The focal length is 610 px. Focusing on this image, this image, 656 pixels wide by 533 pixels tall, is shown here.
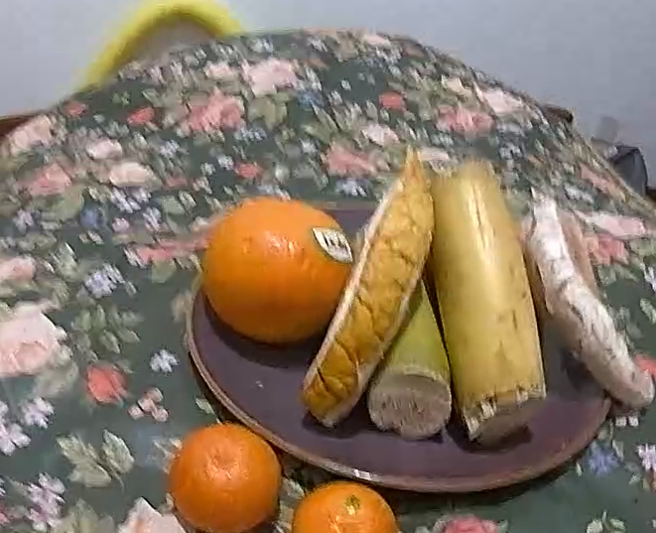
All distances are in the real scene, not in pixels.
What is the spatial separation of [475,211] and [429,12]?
1.414 metres

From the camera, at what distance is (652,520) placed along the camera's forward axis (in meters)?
0.196

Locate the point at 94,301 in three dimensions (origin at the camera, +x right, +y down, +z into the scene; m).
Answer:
(-0.113, 0.013, 0.282)

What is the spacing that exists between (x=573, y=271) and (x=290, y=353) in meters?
0.125

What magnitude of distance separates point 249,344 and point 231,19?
1.316m

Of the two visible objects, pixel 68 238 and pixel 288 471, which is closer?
pixel 288 471

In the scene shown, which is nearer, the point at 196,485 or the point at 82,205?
the point at 196,485

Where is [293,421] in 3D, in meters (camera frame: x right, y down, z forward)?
(-0.013, 0.058, 0.224)

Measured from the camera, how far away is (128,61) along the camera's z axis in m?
1.389

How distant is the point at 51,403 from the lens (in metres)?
0.224

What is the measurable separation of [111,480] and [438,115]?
1.710 ft

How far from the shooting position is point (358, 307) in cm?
20.9

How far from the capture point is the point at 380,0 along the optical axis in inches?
57.00

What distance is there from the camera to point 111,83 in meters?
0.637

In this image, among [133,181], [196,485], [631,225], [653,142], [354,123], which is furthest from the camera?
[653,142]

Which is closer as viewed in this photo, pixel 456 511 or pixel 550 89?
pixel 456 511

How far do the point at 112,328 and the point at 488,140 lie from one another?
0.415 metres

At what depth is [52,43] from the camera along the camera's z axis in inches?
52.19

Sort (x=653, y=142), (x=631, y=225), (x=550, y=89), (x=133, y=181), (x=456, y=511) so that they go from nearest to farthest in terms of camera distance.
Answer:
(x=456, y=511), (x=631, y=225), (x=133, y=181), (x=550, y=89), (x=653, y=142)

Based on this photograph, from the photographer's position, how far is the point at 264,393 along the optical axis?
0.237 m

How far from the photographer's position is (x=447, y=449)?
0.223 metres

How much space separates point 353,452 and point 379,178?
31.8 cm

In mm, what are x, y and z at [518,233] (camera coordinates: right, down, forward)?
(84, -17, 266)
